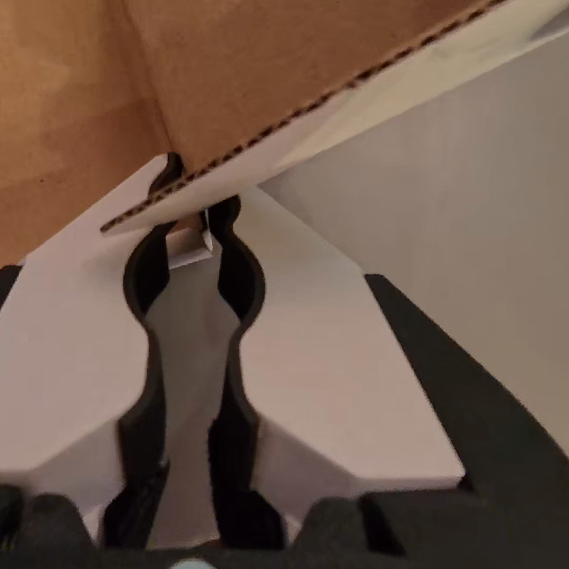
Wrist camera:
(1) What's the camera depth reading for pixel column 402, row 237? (Unit: inches) No need to be exact.
Solution: 7
(2) Where along the depth axis is pixel column 529, row 120, counting from the camera? (Unit: inches) No need to be exact.
Solution: 8
(3) Depth estimate for pixel column 214, row 165, please. (Unit: inches) No need to be exact.
Solution: 3
(4) What's the camera's distance to pixel column 559, row 46? (Unit: inches) No need to be exact.
Solution: 8
(5) what is distance of pixel column 145, row 294 to the camera
(Unit: inches) No need to be exact.
Solution: 4
(6) How far does the camera sit from pixel column 58, row 217? (Unit: inches) No need to be exact.
Solution: 7
